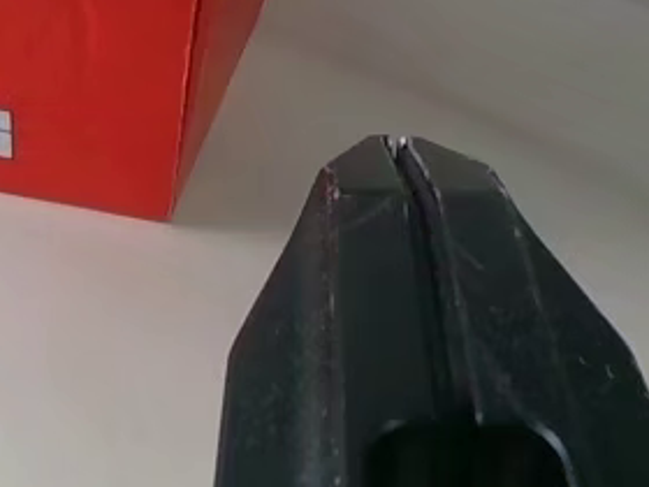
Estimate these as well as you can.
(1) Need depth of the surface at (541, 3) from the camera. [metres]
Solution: 0.340 metres
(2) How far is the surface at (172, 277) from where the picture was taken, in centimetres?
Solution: 22.7 centimetres
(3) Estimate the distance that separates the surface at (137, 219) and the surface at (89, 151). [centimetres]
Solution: 2.5 centimetres
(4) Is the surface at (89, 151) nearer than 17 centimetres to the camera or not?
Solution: No
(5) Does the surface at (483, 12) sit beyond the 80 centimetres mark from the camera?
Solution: No
